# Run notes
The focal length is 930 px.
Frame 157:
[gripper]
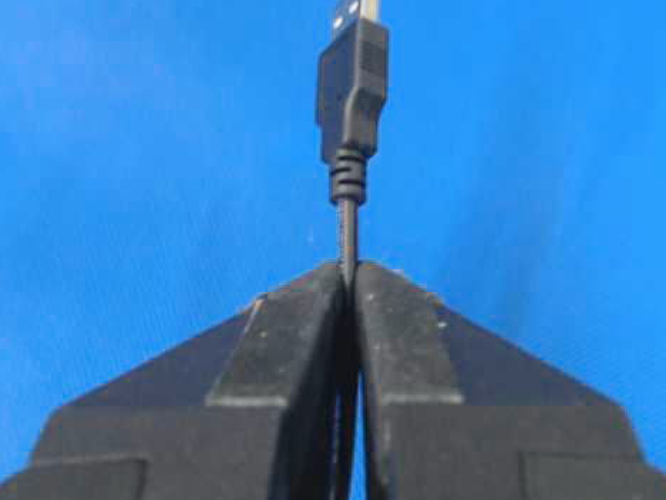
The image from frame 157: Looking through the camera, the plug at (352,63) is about 0.165 meters away.
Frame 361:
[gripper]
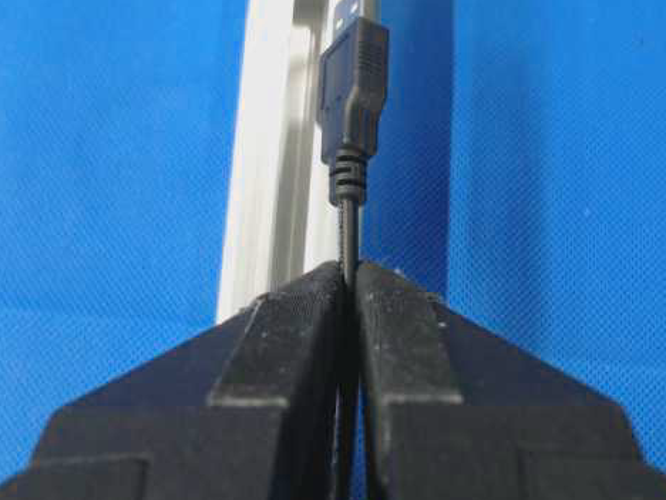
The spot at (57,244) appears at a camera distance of 0.225 meters.
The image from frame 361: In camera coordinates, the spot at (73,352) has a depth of 0.216 meters.
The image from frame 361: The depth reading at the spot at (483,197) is 0.232 meters.
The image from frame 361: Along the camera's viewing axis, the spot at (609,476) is 0.071 meters out.
